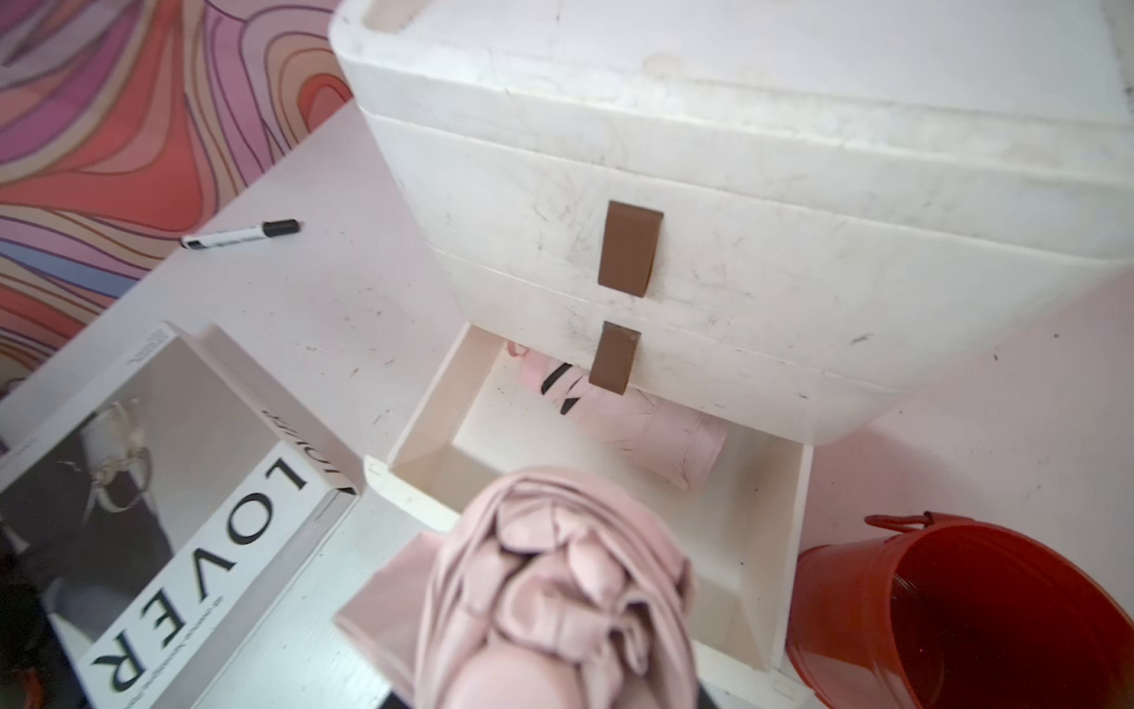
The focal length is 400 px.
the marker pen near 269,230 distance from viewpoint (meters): 0.476
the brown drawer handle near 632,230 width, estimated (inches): 0.8
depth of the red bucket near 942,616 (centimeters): 23.8
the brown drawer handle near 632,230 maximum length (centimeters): 3.4
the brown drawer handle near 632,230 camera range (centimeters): 14.9
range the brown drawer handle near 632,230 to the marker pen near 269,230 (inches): 19.7
